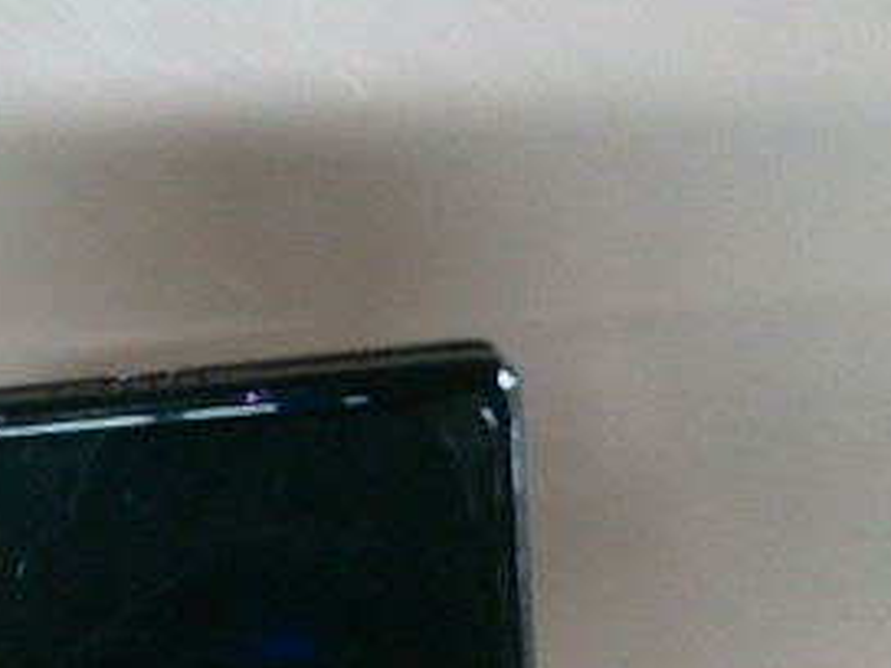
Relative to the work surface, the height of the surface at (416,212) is 0 cm.
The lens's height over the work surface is 17 cm.
